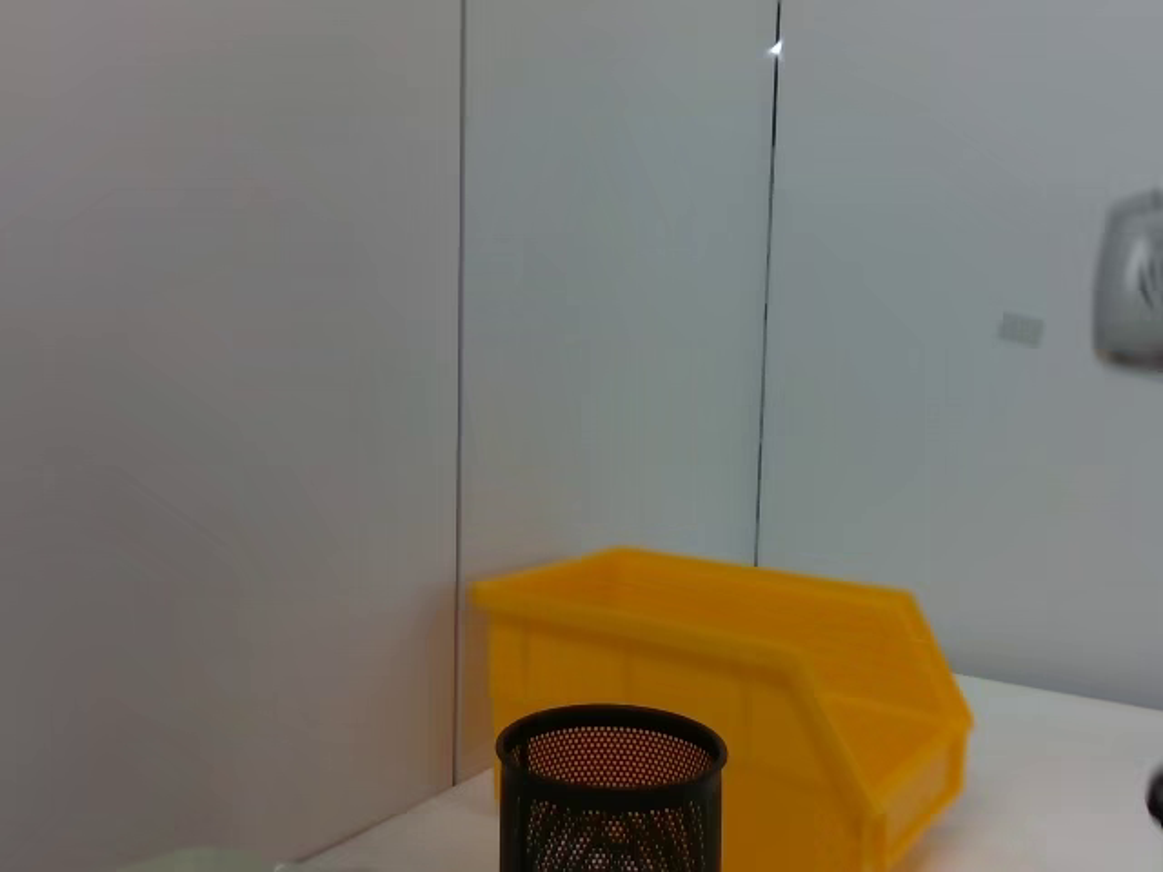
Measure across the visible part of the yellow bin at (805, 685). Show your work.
Physical size ~ 23.6 cm
Edges: (492, 682), (964, 753)
Size in the image = sqrt((964 - 492)**2 + (753 - 682)**2) = 477 px
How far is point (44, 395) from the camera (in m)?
0.392
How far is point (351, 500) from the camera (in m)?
0.525
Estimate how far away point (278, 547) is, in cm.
48.9
